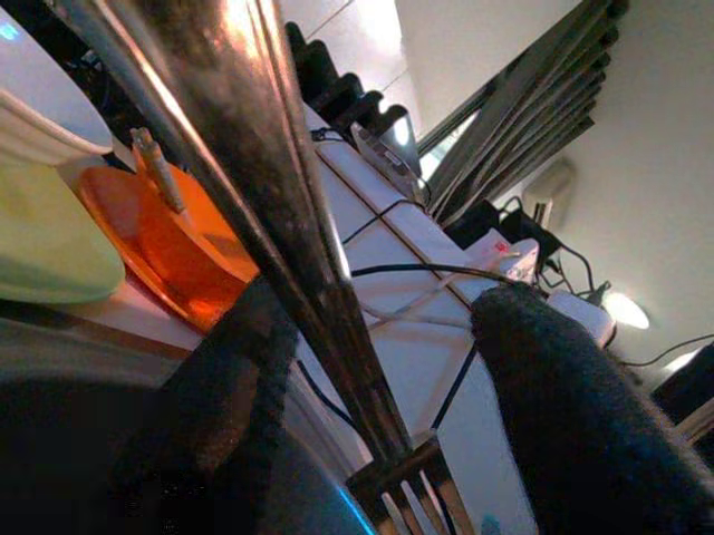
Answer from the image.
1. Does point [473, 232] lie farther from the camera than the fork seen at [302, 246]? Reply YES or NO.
YES.
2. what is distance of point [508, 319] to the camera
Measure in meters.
0.088 meters.
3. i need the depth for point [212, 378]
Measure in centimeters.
6.6 centimeters.
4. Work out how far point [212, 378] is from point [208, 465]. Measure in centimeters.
1.2 centimeters.
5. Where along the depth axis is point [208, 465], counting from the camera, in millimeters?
58 millimeters.
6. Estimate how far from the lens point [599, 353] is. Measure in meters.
0.069 meters.
